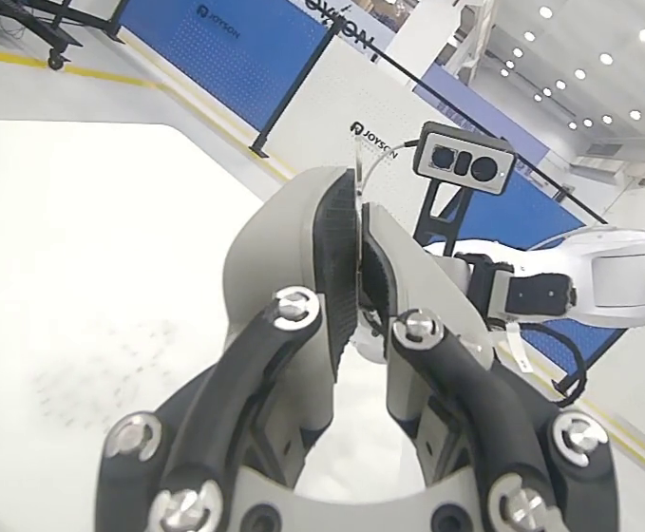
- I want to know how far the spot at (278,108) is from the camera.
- 3.643 m
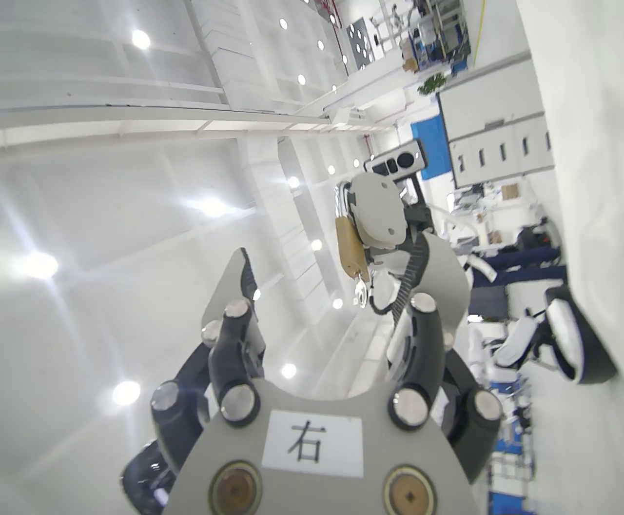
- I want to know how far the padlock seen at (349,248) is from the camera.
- 0.165 m
